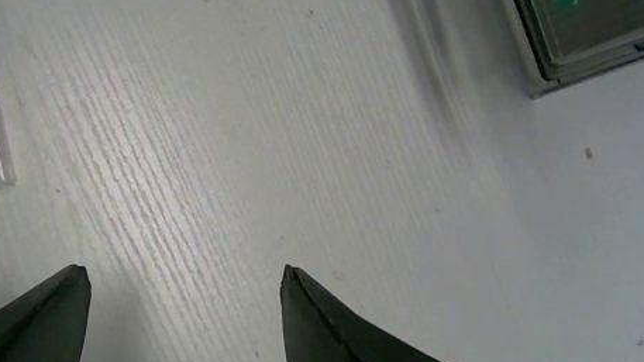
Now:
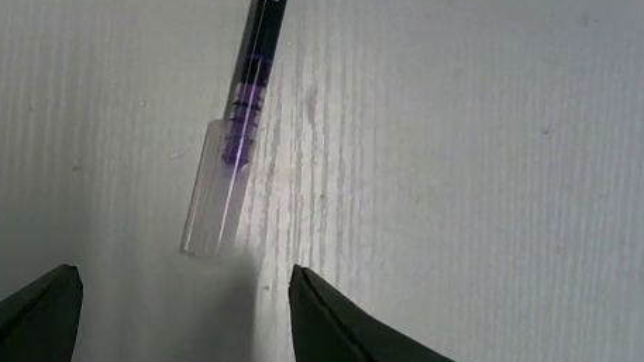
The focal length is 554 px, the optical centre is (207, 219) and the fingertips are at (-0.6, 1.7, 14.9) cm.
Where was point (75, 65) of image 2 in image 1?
out of view
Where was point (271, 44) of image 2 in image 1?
out of view
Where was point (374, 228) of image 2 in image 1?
[119, 114]
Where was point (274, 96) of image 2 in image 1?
out of view
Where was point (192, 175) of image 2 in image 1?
out of view
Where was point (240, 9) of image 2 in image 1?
out of view
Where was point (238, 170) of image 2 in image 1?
out of view
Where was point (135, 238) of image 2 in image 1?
out of view
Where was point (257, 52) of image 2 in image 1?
out of view
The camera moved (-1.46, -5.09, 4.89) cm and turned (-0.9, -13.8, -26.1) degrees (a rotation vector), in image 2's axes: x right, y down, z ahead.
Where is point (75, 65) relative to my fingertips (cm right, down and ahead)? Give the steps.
Same point in image 1: out of view, so can't triangulate
Depth: about 17.6 cm
Right of the camera = (x - centre x) * depth / focal length = (75 - 207) * 17.6 / 554 = -4.2 cm
Down from the camera = (y - centre y) * depth / focal length = (65 - 219) * 17.6 / 554 = -4.9 cm
From the fingertips = (right, down, depth) - fingertips = (-4.2, -4.9, 17.6) - (-0.6, 1.7, 14.9) = (-3.6, -6.6, 2.7) cm
Would closing now pinch that exact spot? no
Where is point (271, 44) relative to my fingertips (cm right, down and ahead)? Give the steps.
Same point in image 1: out of view, so can't triangulate
Depth: about 17.4 cm
Right of the camera = (x - centre x) * depth / focal length = (271 - 207) * 17.4 / 554 = 2.0 cm
Down from the camera = (y - centre y) * depth / focal length = (44 - 219) * 17.4 / 554 = -5.5 cm
From the fingertips = (right, down, depth) - fingertips = (2.0, -5.5, 17.4) - (-0.6, 1.7, 14.9) = (2.6, -7.2, 2.5) cm
Would closing now pinch that exact spot? no
